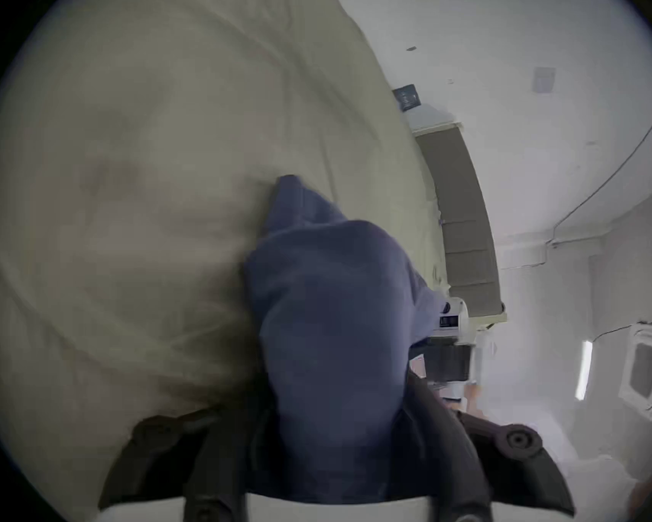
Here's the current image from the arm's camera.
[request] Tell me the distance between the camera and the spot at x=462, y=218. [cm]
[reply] 94.1
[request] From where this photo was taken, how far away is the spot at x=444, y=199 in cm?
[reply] 100.2
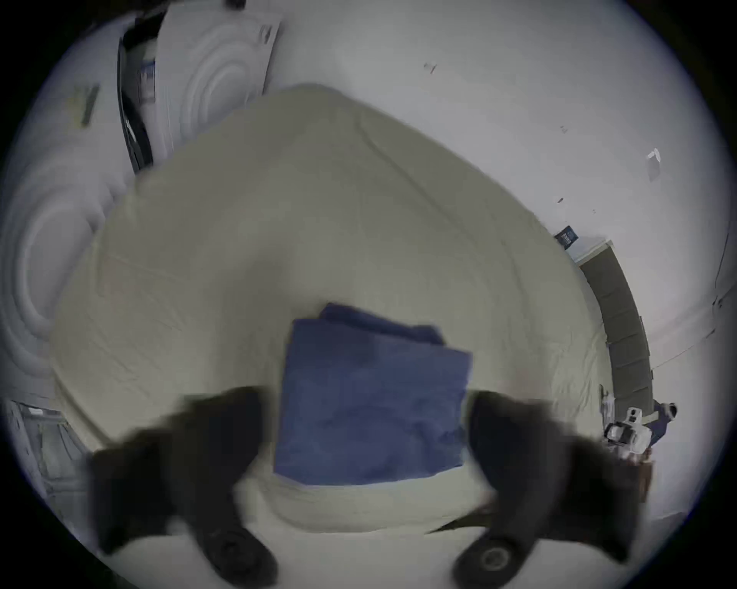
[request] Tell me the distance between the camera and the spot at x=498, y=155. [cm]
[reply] 75.6
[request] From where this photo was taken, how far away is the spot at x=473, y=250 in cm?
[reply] 41.4
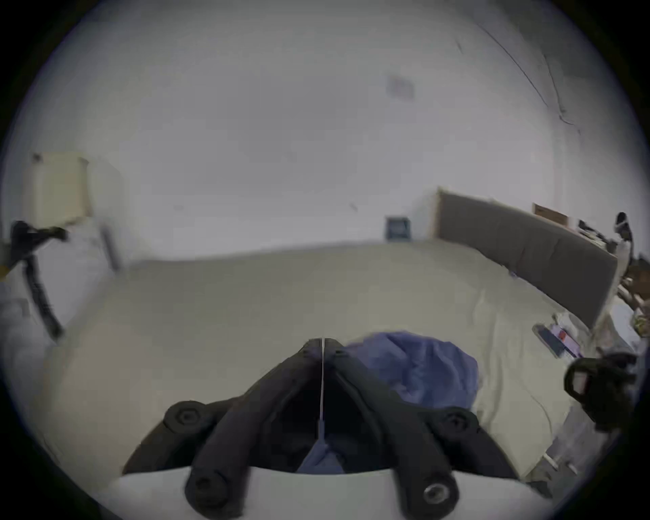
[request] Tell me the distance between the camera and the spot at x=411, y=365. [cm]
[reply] 28.0
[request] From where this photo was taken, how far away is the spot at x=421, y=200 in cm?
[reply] 112.0
